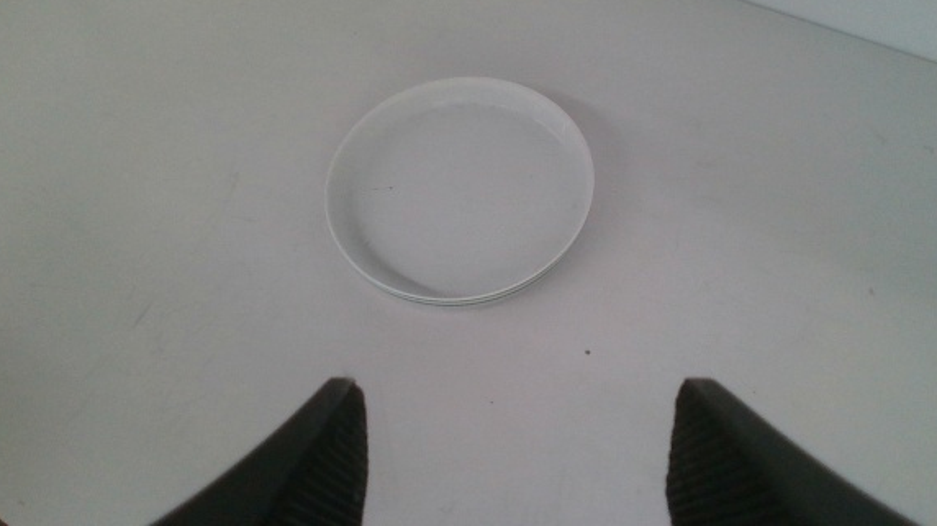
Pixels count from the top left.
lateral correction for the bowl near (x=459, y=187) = left 2.4 cm
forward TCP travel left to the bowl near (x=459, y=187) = 41.1 cm
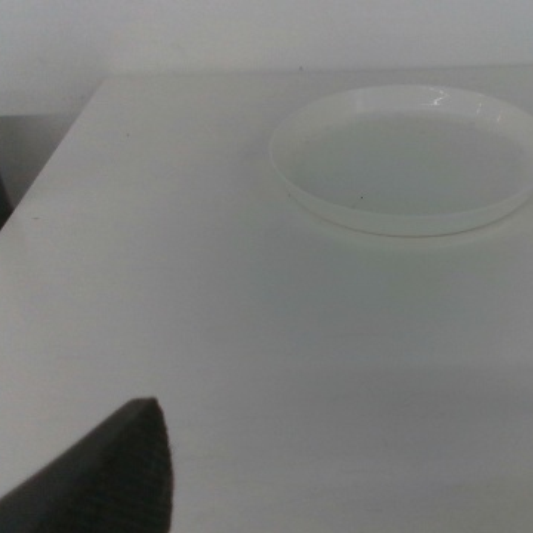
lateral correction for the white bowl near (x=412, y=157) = right 3.5 cm
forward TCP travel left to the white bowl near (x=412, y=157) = 35.9 cm
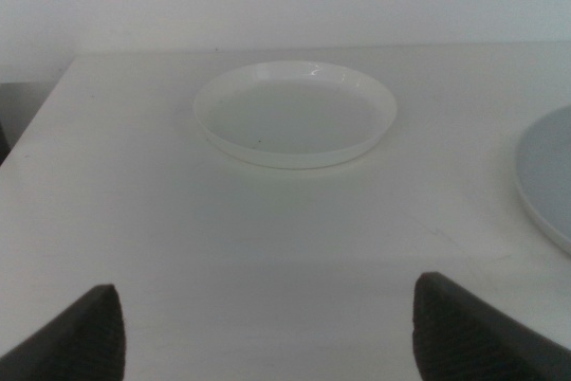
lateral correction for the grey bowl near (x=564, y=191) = right 22.2 cm
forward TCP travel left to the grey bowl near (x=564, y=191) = 22.9 cm
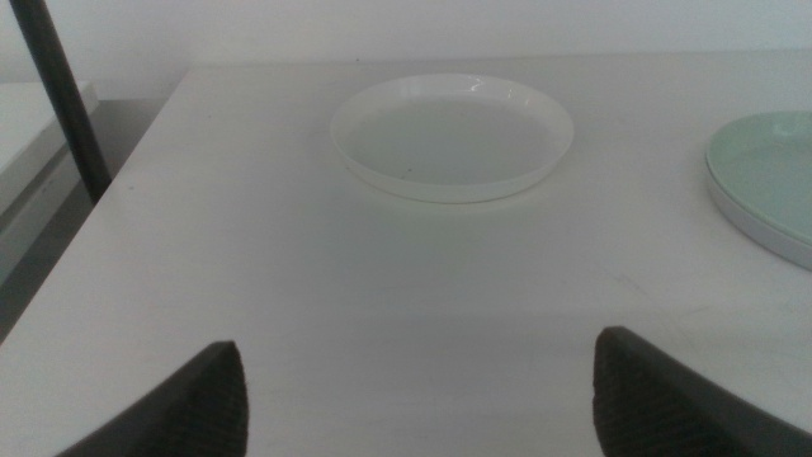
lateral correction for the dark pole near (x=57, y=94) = left 23.1 cm
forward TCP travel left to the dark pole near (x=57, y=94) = 28.4 cm
